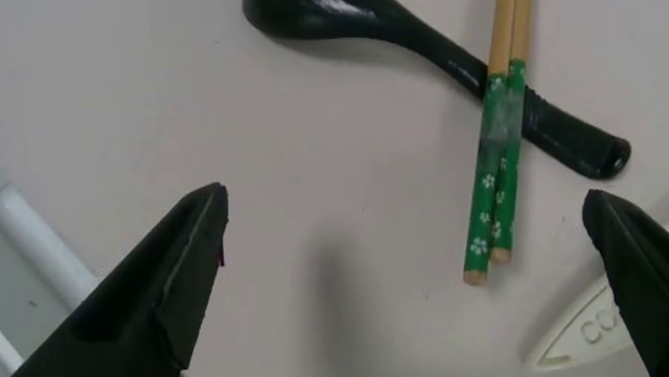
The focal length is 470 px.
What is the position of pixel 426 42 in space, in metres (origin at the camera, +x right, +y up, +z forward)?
(0.038, 0.060, 0.193)

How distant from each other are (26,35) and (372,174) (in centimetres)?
16.6

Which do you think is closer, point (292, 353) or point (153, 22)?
point (292, 353)

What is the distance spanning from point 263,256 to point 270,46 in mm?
94

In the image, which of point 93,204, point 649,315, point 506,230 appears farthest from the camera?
point 93,204

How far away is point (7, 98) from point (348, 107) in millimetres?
145

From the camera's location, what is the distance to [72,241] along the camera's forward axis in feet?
0.62

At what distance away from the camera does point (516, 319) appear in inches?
6.71

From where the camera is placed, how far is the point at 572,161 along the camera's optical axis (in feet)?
0.60

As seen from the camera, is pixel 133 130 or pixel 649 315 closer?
pixel 649 315

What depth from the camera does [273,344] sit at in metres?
0.17

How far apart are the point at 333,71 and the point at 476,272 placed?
0.11 meters

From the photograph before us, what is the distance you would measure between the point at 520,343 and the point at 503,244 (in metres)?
0.04

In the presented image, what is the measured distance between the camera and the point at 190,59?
0.705 ft

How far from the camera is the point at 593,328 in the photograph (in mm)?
165

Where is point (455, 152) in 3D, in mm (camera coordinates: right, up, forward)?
(51, 15, 194)

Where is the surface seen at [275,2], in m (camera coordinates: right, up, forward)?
(-0.024, 0.077, 0.200)

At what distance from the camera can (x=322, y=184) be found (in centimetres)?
19.2

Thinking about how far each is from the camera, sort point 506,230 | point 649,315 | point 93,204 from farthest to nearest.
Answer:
point 93,204
point 506,230
point 649,315

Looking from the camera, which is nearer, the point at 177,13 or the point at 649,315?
the point at 649,315

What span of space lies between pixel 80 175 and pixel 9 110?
0.04 m

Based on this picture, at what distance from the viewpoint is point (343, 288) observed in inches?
7.00

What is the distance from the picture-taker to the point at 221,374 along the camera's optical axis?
0.558ft
